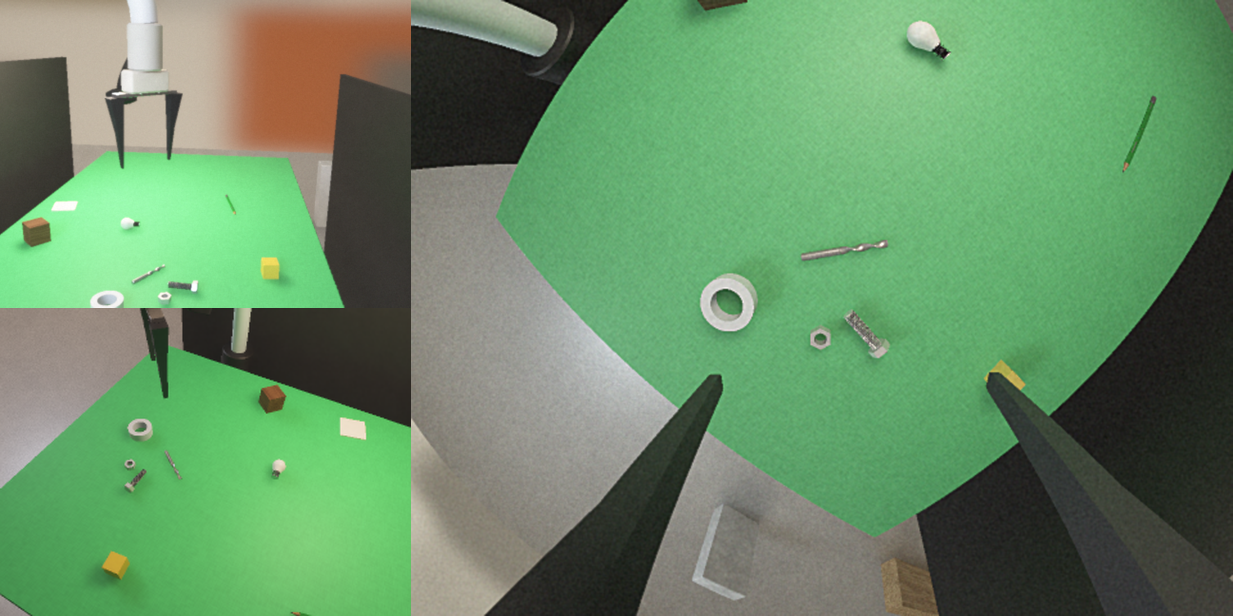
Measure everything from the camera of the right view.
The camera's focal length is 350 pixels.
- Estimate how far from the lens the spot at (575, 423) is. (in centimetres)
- 149 cm
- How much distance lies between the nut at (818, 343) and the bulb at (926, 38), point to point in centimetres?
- 30 cm
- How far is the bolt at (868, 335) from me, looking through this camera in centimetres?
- 33 cm
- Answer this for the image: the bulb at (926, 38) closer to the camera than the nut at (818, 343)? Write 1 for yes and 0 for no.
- 1
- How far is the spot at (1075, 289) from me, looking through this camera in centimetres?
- 32 cm
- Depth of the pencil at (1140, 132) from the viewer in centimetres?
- 25 cm
